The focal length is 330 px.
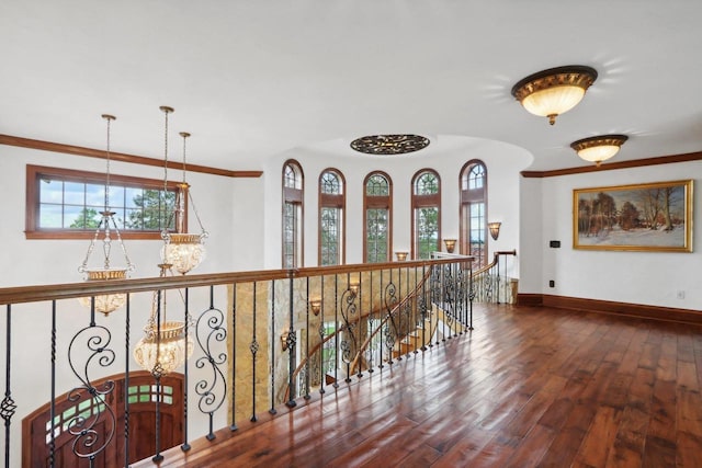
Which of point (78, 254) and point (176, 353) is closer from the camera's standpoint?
point (176, 353)

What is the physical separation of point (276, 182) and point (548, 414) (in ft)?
20.7

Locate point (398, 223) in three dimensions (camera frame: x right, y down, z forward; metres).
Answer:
(1.25, -0.29, 8.69)

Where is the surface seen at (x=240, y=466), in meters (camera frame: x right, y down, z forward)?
(-0.59, 1.25, 1.78)

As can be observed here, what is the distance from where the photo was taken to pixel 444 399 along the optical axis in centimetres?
258

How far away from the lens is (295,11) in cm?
198

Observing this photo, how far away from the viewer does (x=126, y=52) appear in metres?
2.41

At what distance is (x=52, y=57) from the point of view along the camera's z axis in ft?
8.14

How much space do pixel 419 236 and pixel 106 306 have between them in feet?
22.4

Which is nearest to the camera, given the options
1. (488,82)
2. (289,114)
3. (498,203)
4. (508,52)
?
(508,52)

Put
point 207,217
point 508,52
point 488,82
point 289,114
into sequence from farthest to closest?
point 207,217
point 289,114
point 488,82
point 508,52

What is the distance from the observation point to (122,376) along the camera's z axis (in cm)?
532

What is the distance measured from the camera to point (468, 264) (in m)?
4.52

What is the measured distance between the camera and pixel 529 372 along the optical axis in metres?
3.16

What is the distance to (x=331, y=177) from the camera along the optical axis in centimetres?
857

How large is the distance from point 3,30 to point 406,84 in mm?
2838

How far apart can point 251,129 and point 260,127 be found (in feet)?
0.52

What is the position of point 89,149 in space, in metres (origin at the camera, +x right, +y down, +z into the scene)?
(-3.84, -1.24, 4.89)

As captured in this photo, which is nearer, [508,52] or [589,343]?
[508,52]

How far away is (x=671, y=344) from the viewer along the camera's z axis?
4.05 m

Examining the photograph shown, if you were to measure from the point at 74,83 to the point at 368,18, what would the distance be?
2.66 m

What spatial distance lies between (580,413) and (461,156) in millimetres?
6427

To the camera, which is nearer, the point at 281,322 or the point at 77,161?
the point at 77,161
